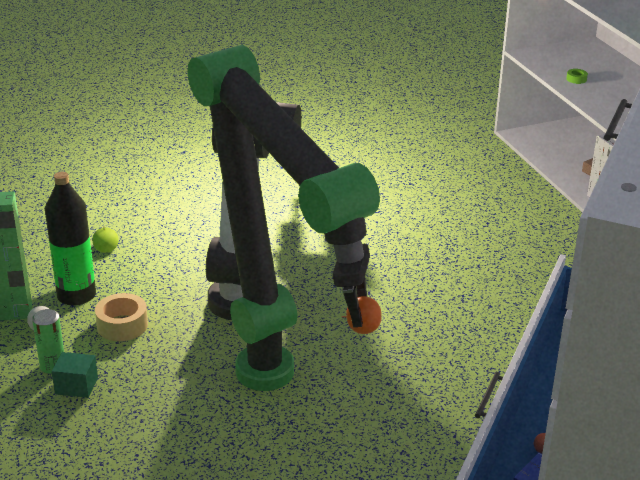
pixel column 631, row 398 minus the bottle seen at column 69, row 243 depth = -0.96 m
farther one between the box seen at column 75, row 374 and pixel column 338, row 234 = the box seen at column 75, row 374
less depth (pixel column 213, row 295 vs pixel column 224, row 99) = pixel column 224, row 99
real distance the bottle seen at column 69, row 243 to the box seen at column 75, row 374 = 0.33 m
